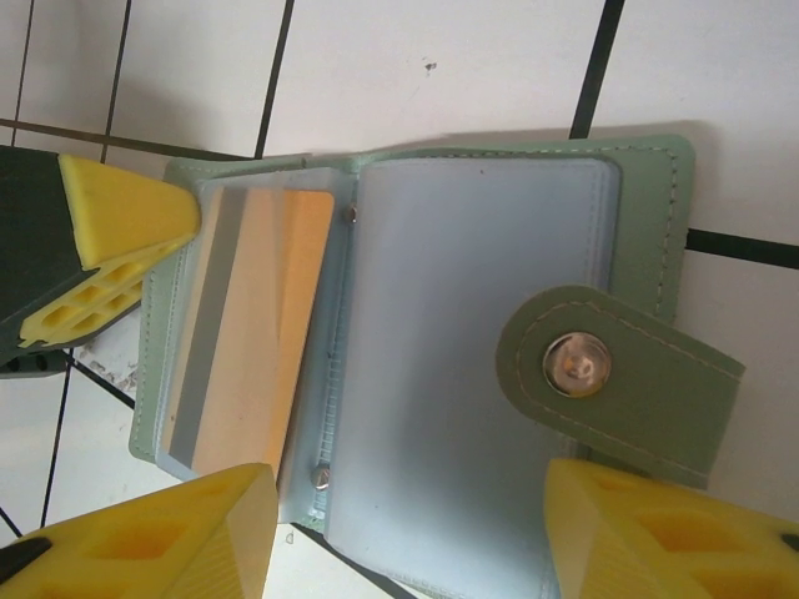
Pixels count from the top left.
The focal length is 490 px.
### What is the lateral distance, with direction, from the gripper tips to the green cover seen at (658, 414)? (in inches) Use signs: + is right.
1.6

